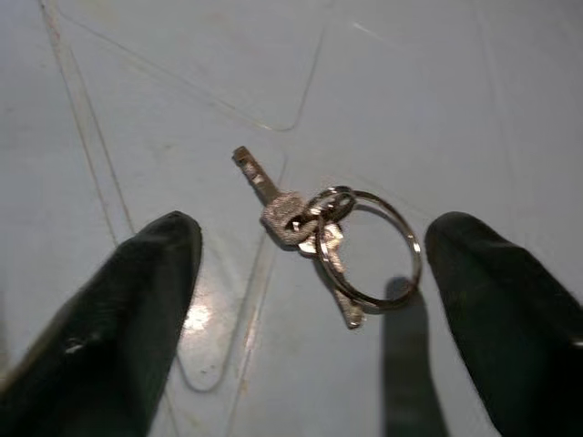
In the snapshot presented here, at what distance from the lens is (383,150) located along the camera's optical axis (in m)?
0.153

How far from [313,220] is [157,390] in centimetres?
6.5

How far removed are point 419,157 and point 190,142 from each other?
0.096 m

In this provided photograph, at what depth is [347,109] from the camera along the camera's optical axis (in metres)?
0.161

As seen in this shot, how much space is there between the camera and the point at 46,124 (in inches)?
4.35

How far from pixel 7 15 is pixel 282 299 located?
13.9 cm

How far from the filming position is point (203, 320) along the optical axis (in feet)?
0.308

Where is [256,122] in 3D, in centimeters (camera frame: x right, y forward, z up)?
(-1.3, 13.9, 3.4)

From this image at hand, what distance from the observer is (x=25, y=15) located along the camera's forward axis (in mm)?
133

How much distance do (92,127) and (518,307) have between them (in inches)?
4.82

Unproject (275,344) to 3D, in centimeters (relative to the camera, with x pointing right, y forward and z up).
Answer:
(-0.4, 9.5, -3.4)

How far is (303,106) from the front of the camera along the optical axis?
15.3cm

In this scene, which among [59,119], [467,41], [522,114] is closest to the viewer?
[59,119]

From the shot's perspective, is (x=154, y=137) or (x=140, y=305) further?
(x=154, y=137)

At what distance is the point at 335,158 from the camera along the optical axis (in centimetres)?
14.1

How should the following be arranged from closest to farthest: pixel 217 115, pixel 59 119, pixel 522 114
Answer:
pixel 59 119 → pixel 217 115 → pixel 522 114

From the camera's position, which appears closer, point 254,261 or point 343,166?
point 254,261

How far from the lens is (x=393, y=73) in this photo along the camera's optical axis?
0.191 metres

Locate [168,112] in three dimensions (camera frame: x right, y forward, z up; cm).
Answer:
(-4.3, 12.8, 3.5)

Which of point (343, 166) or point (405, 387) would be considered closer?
point (405, 387)

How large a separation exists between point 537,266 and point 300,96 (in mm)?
113

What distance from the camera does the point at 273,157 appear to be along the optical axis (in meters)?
0.131
